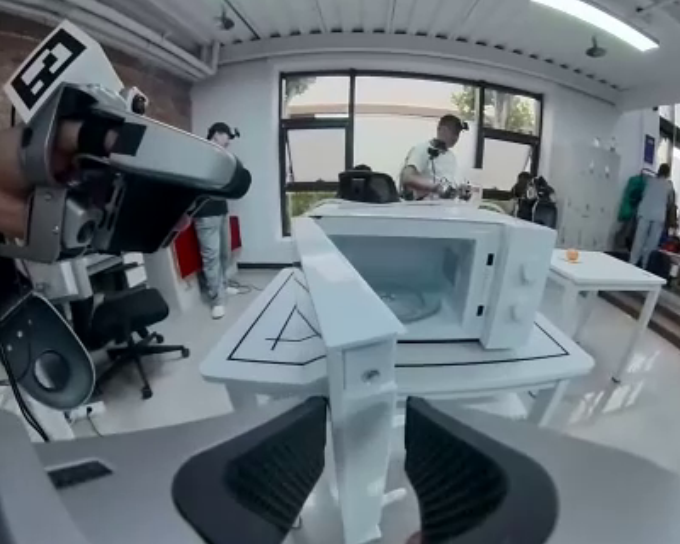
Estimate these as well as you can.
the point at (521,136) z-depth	2.8 meters
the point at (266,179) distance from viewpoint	3.2 meters
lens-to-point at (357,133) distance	3.1 meters
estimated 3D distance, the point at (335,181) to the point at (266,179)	0.9 meters
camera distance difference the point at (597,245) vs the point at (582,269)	1.5 meters
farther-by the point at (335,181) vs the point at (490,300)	2.9 meters
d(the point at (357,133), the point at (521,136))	2.3 meters
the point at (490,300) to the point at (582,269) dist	1.2 meters
